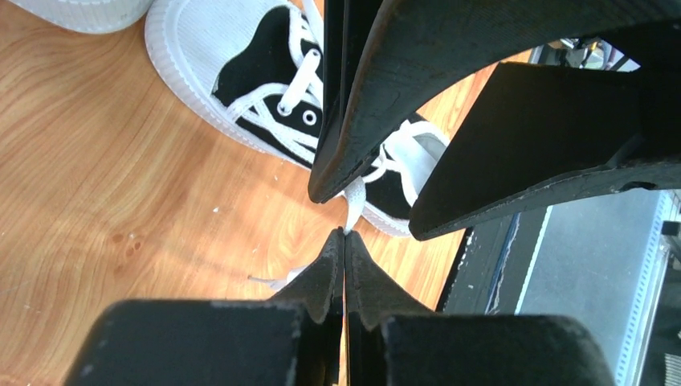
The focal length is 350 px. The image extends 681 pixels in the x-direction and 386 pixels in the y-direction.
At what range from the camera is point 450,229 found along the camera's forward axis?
13.1 centimetres

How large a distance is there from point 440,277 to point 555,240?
213 mm

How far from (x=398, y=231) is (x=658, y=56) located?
21.2cm

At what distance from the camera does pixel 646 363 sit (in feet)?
2.163

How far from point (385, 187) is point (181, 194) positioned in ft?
0.430

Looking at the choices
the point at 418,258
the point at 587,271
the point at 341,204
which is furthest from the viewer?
the point at 587,271

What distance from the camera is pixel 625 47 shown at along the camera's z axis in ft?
0.250

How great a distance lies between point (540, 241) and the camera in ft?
1.441

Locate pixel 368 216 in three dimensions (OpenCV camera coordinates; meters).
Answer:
(0.017, 0.016, 0.273)

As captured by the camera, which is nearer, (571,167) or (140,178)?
(571,167)

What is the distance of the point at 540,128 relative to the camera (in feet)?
0.327

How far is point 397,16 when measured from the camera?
50mm

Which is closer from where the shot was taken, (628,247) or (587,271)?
(587,271)

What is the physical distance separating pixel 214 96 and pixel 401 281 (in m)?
0.226

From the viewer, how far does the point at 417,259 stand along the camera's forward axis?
0.334m

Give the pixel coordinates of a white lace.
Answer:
[354,205]

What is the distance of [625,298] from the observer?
59.4cm

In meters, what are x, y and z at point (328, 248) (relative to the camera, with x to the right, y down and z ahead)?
(-0.006, 0.018, 0.120)
